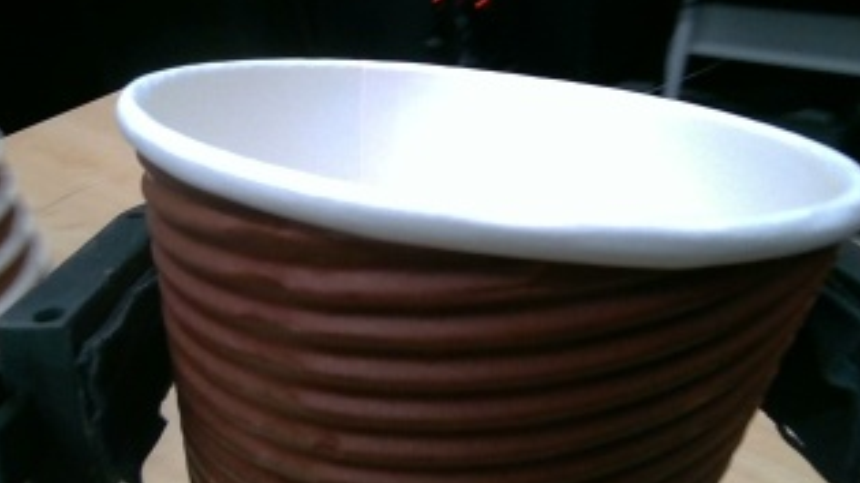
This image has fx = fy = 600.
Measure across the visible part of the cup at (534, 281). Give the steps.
Real size: about 6.8 cm
Edges: (162, 281), (820, 281)
Size in pixels = 820 - 162 = 658 px
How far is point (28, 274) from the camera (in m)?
0.202
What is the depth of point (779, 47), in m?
1.625
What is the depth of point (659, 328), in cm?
5.3
